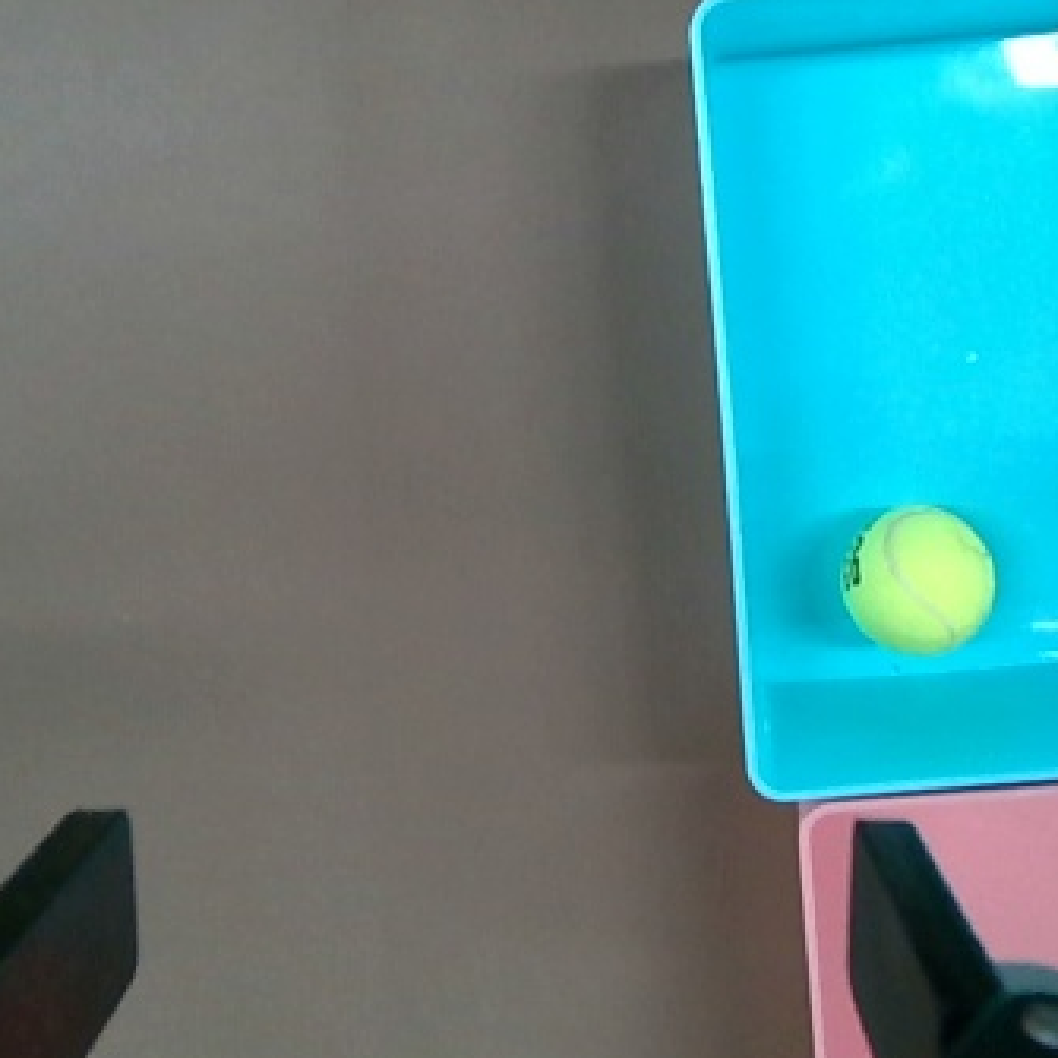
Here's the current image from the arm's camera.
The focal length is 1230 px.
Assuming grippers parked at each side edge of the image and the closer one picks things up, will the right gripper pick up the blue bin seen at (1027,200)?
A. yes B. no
A.

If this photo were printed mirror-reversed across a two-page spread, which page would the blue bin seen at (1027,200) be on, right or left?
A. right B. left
B.

